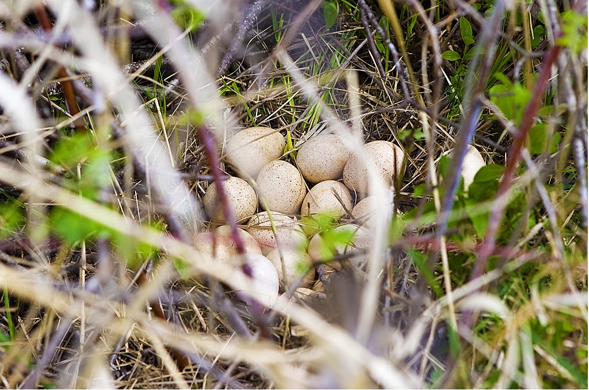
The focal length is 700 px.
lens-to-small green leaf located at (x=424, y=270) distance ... 57.4 cm
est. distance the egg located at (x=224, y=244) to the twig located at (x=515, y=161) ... 32.8 cm
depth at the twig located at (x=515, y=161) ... 53.3 cm
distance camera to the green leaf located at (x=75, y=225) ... 48.1 cm
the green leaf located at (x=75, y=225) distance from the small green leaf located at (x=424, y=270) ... 27.6 cm
